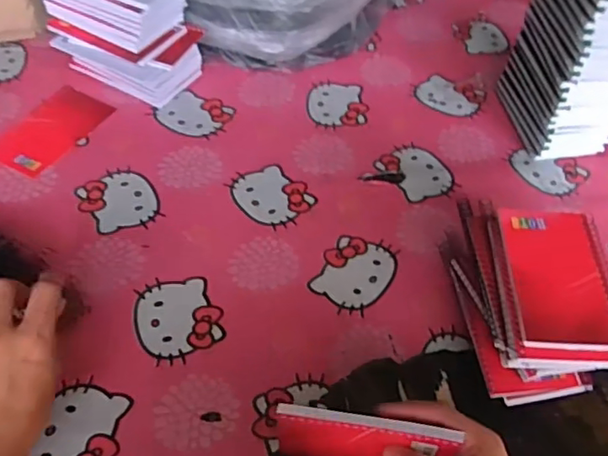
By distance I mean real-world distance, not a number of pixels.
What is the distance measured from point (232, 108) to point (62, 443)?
41.6 cm

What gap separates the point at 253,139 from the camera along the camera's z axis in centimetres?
68.6

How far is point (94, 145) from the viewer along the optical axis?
2.246ft

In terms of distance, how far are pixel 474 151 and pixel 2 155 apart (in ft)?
1.746

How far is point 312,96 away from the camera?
0.733 metres

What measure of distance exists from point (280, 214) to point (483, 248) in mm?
221

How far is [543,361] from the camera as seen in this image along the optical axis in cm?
42.0

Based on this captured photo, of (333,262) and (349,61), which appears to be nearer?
(333,262)

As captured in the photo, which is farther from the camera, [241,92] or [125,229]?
[241,92]

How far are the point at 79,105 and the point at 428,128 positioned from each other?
0.420m

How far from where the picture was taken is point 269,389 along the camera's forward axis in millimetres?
494

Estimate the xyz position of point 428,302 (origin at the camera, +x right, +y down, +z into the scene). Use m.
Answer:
(0.121, 0.072, 0.547)

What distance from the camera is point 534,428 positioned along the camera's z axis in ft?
1.539

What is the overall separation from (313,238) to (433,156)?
0.183 metres

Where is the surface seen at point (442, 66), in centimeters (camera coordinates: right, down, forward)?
(18.9, -21.6, 77.3)

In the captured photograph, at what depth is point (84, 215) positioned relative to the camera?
0.618 m

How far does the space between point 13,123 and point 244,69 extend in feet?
0.907

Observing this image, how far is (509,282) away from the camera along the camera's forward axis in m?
0.451

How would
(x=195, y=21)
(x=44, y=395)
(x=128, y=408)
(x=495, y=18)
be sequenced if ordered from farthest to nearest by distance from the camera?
(x=495, y=18), (x=195, y=21), (x=128, y=408), (x=44, y=395)

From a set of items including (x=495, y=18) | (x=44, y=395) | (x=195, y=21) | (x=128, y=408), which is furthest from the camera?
(x=495, y=18)

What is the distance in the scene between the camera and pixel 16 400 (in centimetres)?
41.8

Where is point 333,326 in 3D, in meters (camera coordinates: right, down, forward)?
(0.029, 0.091, 0.532)

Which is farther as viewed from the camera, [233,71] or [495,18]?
[495,18]
